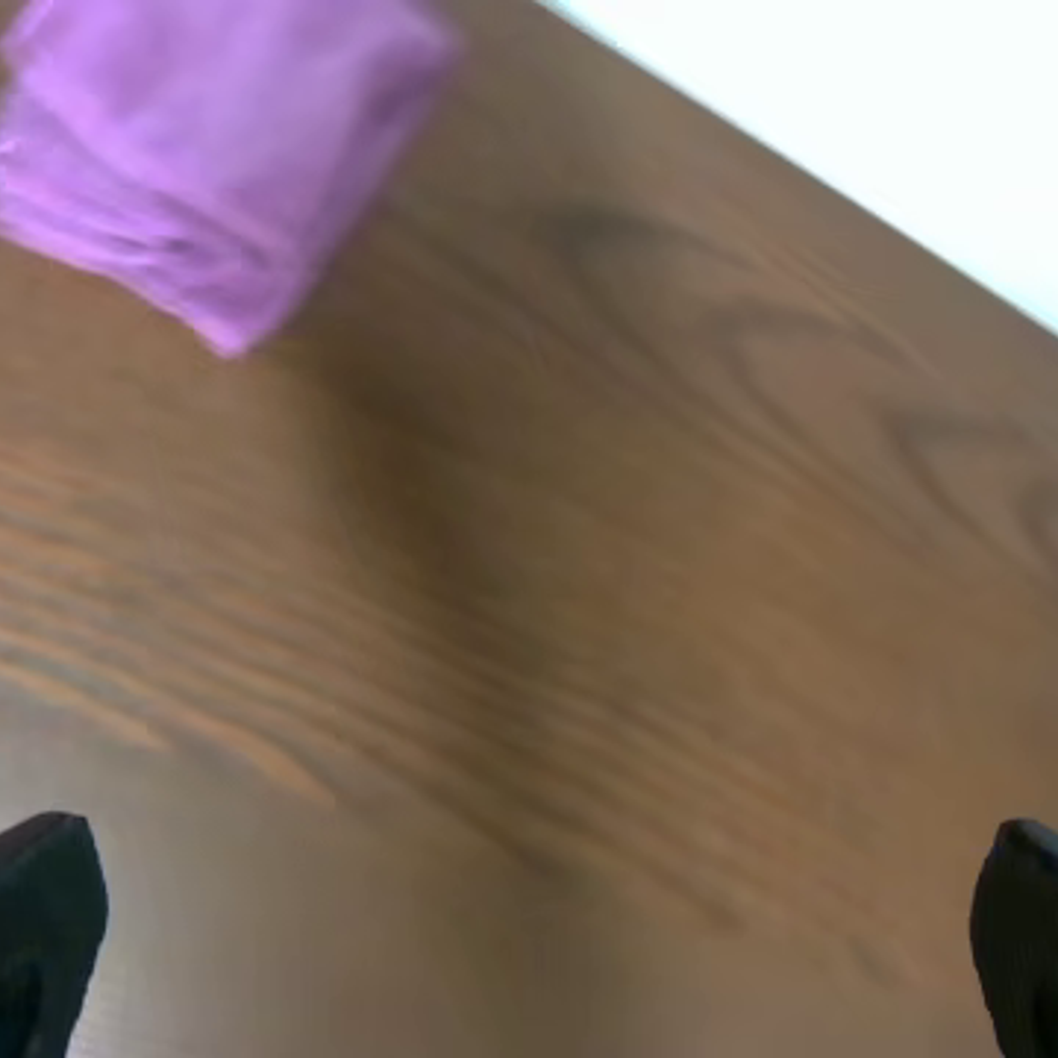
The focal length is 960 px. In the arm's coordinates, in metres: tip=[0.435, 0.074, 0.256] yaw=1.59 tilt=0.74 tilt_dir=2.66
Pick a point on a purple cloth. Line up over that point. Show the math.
Purple cloth: at (207, 119)
Spot straight below the gripper: (224, 749)
Offset right in the image ≈ -0.023 m
Offset up in the image ≈ 0.208 m
Image right, in the arm's axes = (cos(yaw), sin(yaw)) = (cos(1.59), sin(1.59)) = (-0.019, 1.000)
Image up, in the arm's axes = (-sin(yaw), cos(yaw)) = (-1.000, -0.019)
Move = offset right × image right + offset up × image up = -0.023 × (-0.019, 1.000) + 0.208 × (-1.000, -0.019) = (-0.208, -0.027) m
Goal = tip + move = (0.435, 0.074) + (-0.208, -0.027) = (0.227, 0.047) m
Distance to move = √((-0.208)² + (-0.027)²) = 0.210 m
Lined up to begin with (within 0.02 m)? 0.210 ≥ 0.02, so no
